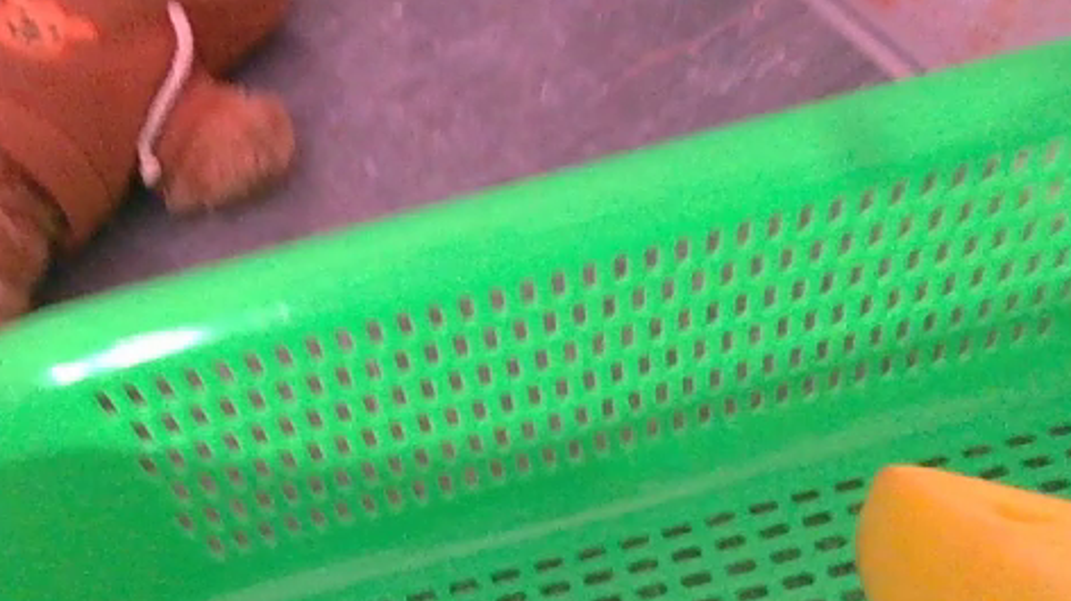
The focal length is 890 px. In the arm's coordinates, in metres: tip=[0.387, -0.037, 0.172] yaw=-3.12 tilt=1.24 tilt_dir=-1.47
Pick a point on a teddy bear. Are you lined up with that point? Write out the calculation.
Teddy bear: pixel (19, 96)
Spot straight below the gripper: below the image
Offset right in the image ≈ -0.162 m
Offset up in the image ≈ 0.202 m
Image right, in the arm's axes = (cos(yaw), sin(yaw)) = (cos(-3.12), sin(-3.12)) = (-1.000, -0.022)
Image up, in the arm's axes = (-sin(yaw), cos(yaw)) = (0.022, -1.000)
Move = offset right · image right + offset up · image up = -0.162 · (-1.000, -0.022) + 0.202 · (0.022, -1.000) = (0.166, -0.198) m
Target = tip + move = (0.387, -0.037) + (0.166, -0.198) = (0.553, -0.235) m
Distance to move = √(0.166² + (-0.198)²) = 0.258 m
Lined up (within 0.02 m)? 0.258 ≥ 0.02, so no
